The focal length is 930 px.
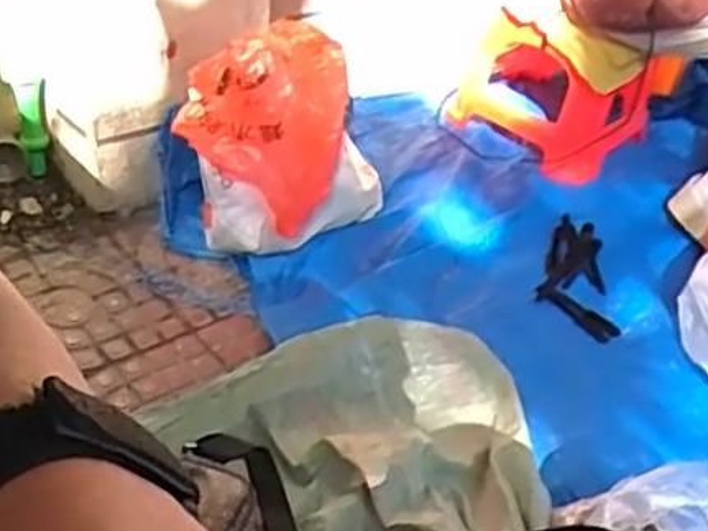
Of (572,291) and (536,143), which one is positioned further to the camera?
(536,143)

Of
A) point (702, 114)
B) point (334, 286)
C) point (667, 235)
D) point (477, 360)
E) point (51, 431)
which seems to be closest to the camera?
point (51, 431)

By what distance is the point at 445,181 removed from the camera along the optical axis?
5.023 ft

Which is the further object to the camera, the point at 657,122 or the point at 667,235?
the point at 657,122

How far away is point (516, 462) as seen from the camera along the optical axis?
1.03m

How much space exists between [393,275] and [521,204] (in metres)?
0.33

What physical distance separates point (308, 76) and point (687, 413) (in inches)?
25.51

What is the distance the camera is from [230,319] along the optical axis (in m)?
1.22

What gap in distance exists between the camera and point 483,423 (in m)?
1.09

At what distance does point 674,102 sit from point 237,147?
37.95 inches

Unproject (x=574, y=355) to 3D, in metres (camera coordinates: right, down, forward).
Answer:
(0.301, 0.123, 1.301)

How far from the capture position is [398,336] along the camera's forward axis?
1144 mm

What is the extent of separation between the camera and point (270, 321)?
122.6 cm

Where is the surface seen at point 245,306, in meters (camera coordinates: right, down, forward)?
(-0.147, 0.055, 1.256)

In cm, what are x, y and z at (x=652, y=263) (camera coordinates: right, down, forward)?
(45.0, -0.4, 142.9)

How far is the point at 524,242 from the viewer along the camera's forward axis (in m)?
1.44

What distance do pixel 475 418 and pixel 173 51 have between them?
25.34 inches

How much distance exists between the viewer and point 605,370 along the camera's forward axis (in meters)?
1.28

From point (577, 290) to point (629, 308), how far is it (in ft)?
0.25

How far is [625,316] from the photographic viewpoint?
133.1 cm

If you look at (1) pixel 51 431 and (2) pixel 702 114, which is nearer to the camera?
(1) pixel 51 431

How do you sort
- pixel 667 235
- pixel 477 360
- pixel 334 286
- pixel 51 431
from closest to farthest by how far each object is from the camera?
pixel 51 431 < pixel 477 360 < pixel 334 286 < pixel 667 235

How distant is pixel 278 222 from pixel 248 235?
60 mm
